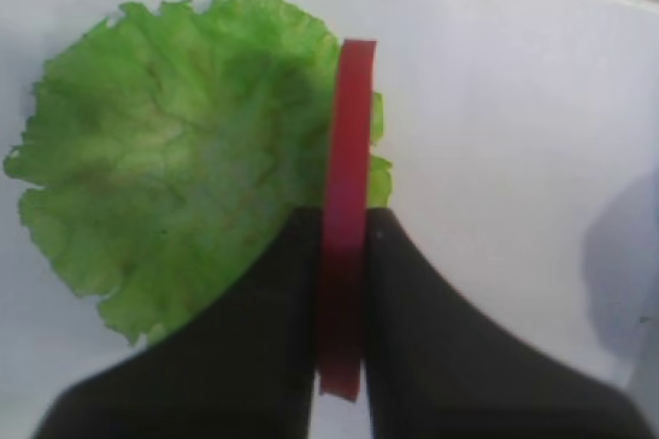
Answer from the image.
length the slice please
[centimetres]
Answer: 7 cm
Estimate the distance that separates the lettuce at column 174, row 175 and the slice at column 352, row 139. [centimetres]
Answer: 11 cm
